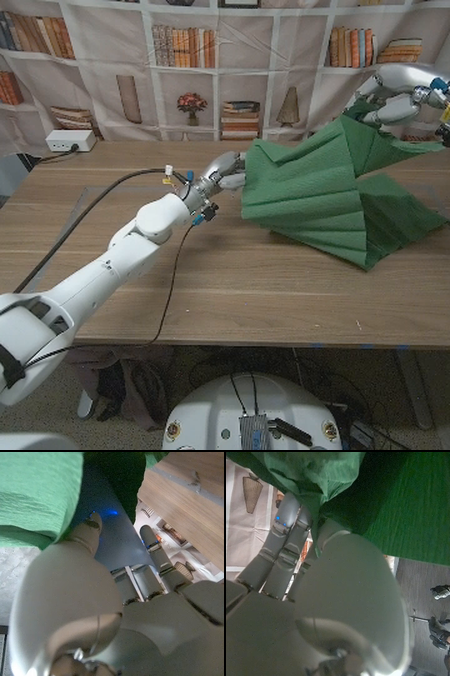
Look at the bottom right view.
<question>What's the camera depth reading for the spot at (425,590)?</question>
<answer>1.88 metres.</answer>
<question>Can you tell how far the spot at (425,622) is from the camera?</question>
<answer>1.85 metres.</answer>
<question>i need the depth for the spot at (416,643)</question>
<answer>1.89 metres.</answer>
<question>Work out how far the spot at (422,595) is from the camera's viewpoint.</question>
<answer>1.89 metres.</answer>
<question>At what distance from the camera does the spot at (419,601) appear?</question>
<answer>1.90 metres.</answer>
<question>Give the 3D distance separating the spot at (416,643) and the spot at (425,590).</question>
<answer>0.61 metres.</answer>
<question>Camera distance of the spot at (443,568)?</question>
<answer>1.83 metres.</answer>
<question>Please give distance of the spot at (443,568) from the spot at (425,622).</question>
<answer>0.60 metres.</answer>
